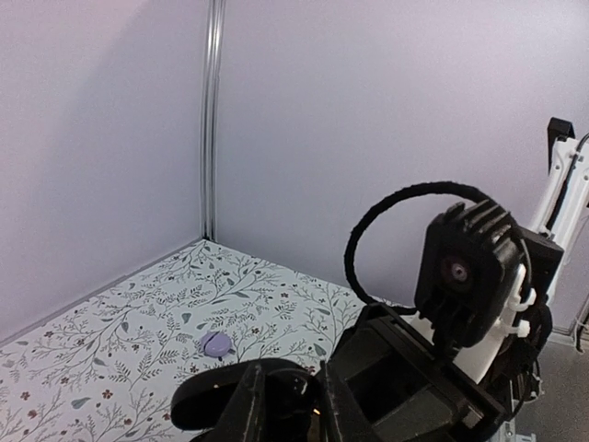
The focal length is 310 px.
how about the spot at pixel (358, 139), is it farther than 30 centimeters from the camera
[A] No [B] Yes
[B]
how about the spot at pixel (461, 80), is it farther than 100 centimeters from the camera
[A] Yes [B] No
[B]
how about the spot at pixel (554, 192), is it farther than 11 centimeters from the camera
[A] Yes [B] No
[A]
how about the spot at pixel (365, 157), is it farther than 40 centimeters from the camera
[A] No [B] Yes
[B]
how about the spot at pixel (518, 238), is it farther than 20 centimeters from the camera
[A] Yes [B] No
[B]
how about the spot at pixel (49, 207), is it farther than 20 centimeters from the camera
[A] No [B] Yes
[B]
